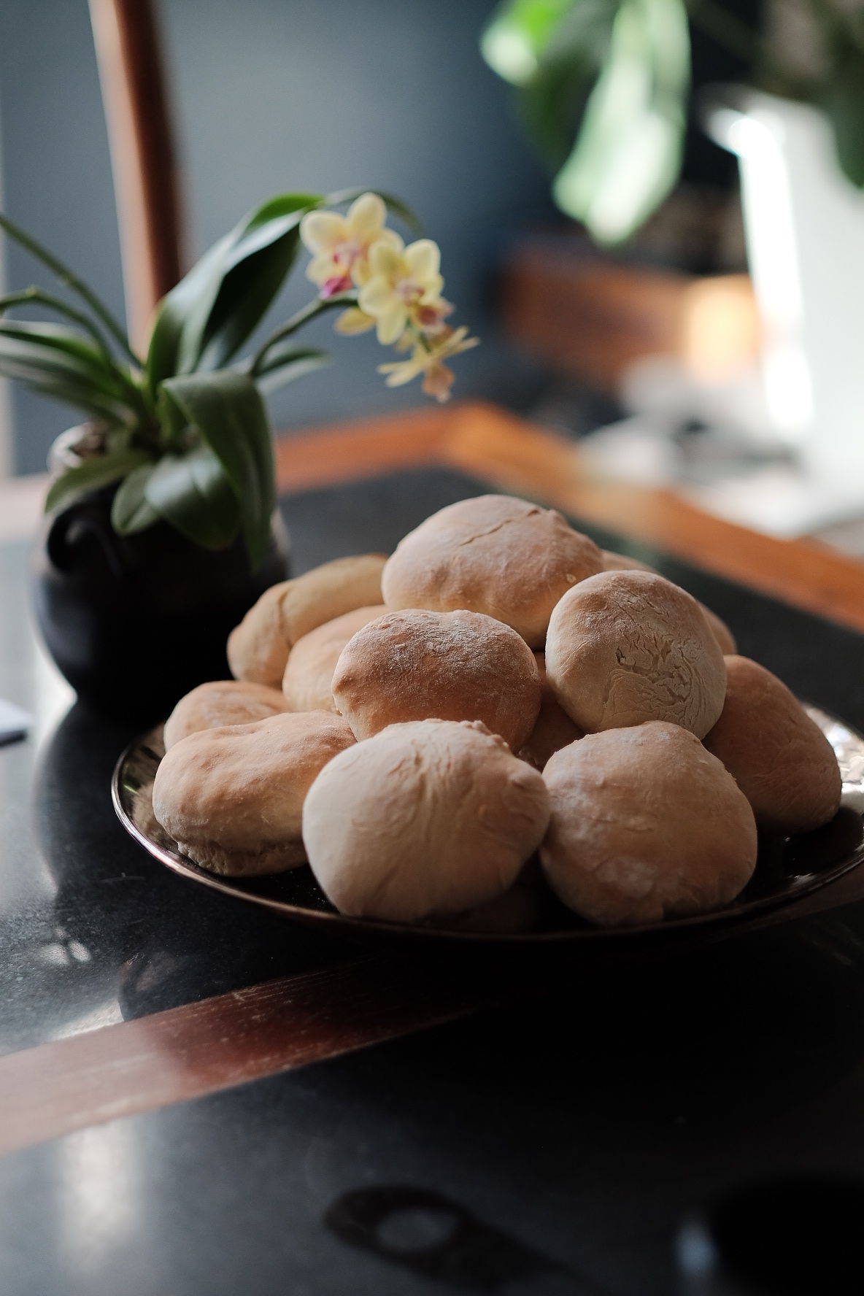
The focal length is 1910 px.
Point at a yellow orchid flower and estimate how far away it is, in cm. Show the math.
Location: (345, 244)
Edges: (312, 282), (382, 201)
Size in pixels = sqrt((382 - 312)^2 + (282 - 201)^2) = 107 px
Physical size ≈ 4.5 cm
Depth = focal length * physical size / size in pixels = 1910 * 4.5 / 107 = 80.3 cm
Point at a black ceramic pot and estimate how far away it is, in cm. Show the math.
Location: (141, 606)
Edges: (35, 600), (282, 579)
Size in pixels = sqrt((282 - 35)^2 + (600 - 579)^2) = 248 px
Physical size ≈ 10.8 cm
Depth = focal length * physical size / size in pixels = 1910 * 10.8 / 248 = 83.2 cm
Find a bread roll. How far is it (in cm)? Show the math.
Location: (422, 822)
Edges: (309, 853), (544, 788)
Size in pixels = sqrt((544 - 309)^2 + (853 - 788)^2) = 244 px
Physical size ≈ 7.7 cm
Depth = focal length * physical size / size in pixels = 1910 * 7.7 / 244 = 60.3 cm
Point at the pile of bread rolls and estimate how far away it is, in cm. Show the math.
Location: (490, 734)
Edges: (168, 723), (832, 754)
Size in pixels = sqrt((832 - 168)^2 + (754 - 723)^2) = 665 px
Physical size ≈ 22.5 cm
Depth = focal length * physical size / size in pixels = 1910 * 22.5 / 665 = 64.6 cm
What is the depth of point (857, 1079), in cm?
61.2
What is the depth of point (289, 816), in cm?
64.0
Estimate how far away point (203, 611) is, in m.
0.83
